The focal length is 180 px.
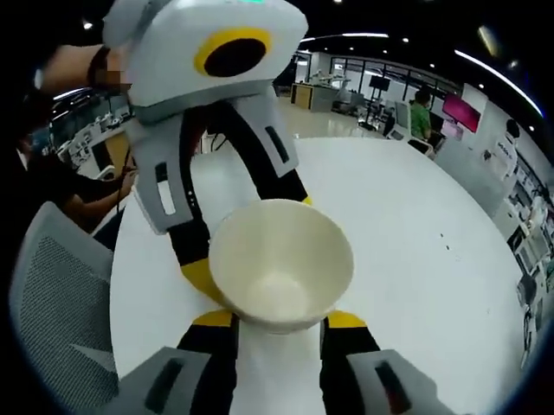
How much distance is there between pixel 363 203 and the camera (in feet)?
1.094

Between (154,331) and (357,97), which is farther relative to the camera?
(357,97)

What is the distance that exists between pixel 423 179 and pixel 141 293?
776 mm

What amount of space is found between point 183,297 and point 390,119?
4.235 meters

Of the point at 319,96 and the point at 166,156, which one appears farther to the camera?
the point at 319,96

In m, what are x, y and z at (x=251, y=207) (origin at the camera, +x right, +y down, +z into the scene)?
(-0.015, -0.008, 0.100)

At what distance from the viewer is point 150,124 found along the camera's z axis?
6.4 cm

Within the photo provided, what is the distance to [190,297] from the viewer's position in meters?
0.188

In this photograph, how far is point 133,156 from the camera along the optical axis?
6.5 centimetres

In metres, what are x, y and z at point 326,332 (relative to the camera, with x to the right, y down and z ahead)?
(0.025, 0.057, 0.079)

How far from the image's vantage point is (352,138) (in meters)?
0.610

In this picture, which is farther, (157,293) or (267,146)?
(157,293)

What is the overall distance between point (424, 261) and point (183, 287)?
1.247ft

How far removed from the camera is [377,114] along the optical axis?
11.248 feet

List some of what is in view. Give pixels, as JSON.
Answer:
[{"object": "grey mesh chair", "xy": [52, 294]}]

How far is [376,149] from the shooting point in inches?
22.44

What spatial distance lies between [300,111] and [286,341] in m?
4.602

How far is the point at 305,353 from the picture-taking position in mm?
154
